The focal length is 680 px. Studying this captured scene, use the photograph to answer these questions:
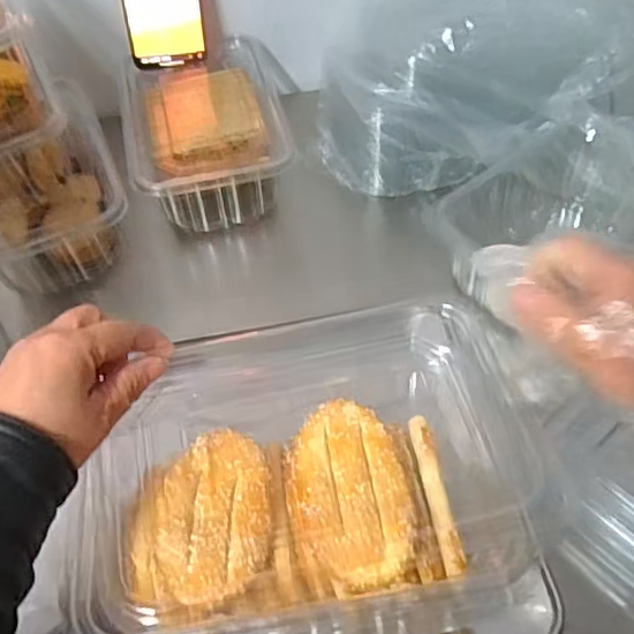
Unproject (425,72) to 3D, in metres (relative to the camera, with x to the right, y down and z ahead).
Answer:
(0.102, -0.229, 0.632)

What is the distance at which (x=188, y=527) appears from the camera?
331 millimetres

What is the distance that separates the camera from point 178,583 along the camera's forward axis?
314mm

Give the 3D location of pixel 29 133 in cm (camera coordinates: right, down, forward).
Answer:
(-23.6, -15.1, 55.4)

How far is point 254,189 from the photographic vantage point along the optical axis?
0.673m

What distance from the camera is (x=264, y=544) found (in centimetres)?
32.7

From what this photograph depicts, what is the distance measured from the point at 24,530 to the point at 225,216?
44.5cm

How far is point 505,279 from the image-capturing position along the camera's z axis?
328 millimetres

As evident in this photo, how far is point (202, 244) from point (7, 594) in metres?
0.476

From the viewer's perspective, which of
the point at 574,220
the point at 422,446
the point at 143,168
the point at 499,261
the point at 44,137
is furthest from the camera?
the point at 574,220

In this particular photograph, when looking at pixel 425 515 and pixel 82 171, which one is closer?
pixel 425 515

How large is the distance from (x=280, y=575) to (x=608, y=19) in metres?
0.592

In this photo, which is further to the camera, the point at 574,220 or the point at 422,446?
the point at 574,220

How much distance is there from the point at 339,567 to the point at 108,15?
65.0 centimetres

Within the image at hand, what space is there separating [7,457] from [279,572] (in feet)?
0.464

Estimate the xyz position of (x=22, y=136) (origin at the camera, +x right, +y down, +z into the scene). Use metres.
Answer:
(-0.241, -0.148, 0.553)

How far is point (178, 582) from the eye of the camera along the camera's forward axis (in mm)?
314

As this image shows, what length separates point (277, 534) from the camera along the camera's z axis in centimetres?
34.1

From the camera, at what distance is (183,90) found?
2.386 ft

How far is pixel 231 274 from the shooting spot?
750 millimetres

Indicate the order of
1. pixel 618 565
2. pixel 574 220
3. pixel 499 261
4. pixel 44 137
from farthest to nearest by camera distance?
pixel 574 220 > pixel 44 137 > pixel 618 565 > pixel 499 261

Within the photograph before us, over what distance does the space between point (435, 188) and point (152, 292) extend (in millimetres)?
328

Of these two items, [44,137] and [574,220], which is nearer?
[44,137]
